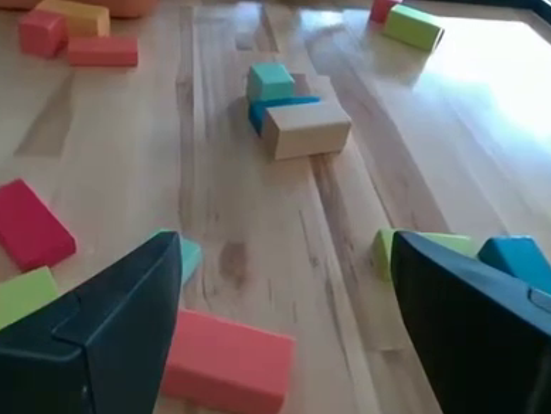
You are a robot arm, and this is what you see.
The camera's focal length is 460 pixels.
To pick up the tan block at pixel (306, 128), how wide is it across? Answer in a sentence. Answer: Width-wise, the tan block at pixel (306, 128) comes in at 0.036 m.
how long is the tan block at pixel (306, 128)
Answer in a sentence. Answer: Measured along its longest side, the tan block at pixel (306, 128) is about 0.067 m.
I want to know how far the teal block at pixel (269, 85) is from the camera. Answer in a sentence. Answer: The teal block at pixel (269, 85) has a depth from the camera of 0.373 m.
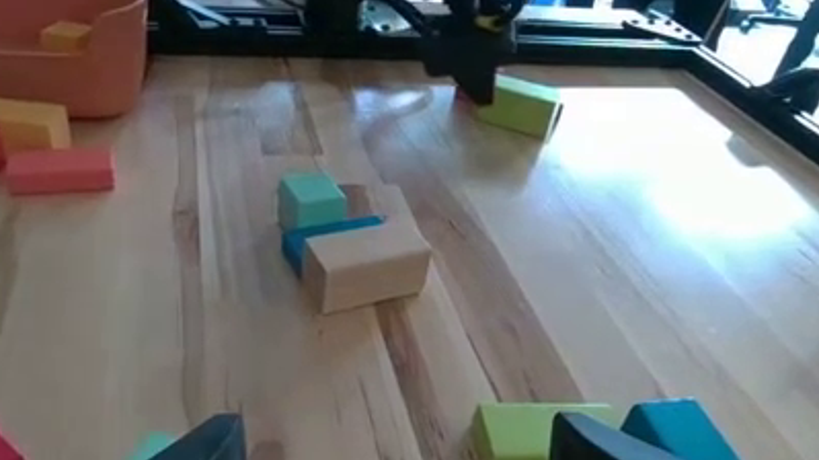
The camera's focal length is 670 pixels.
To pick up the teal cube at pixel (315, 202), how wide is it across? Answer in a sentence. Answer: Width-wise, the teal cube at pixel (315, 202) comes in at 0.037 m.
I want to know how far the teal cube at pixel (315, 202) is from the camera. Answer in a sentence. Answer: The teal cube at pixel (315, 202) has a depth from the camera of 0.368 m.
